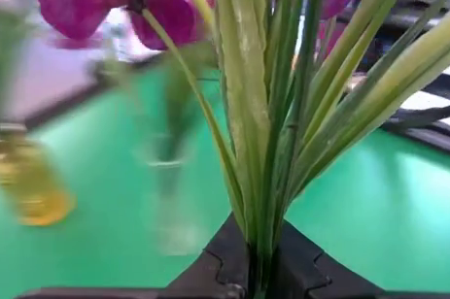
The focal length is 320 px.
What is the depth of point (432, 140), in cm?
49.8
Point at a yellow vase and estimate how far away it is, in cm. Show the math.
Position in the image: (14, 160)
Edge pixels: (7, 194), (49, 165)
Span in the image = √((49 − 7)² + (194 − 165)²) = 51 px
True span ≈ 5.4 cm
Distance from the camera = focal length × true span / span in the image = 320 × 5.4 / 51 = 33.9 cm
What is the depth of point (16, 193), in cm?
34.9
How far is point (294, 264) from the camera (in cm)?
6.7
